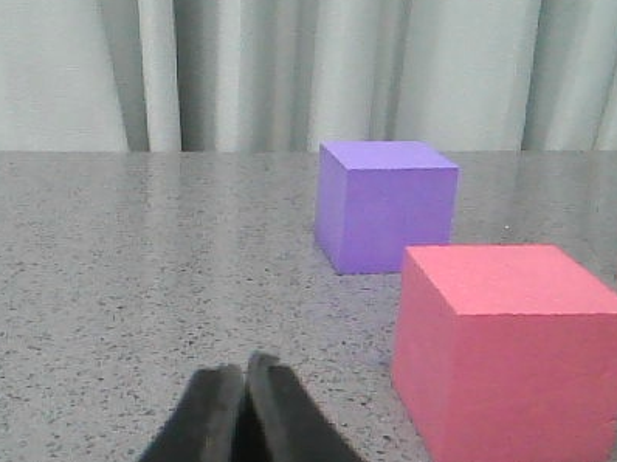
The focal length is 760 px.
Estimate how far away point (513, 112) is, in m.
0.679
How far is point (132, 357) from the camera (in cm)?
32.4
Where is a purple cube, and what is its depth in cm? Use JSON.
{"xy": [386, 196], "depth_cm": 39.9}
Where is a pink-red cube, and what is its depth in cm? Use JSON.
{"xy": [513, 343], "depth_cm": 24.2}
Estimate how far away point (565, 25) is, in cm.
66.8
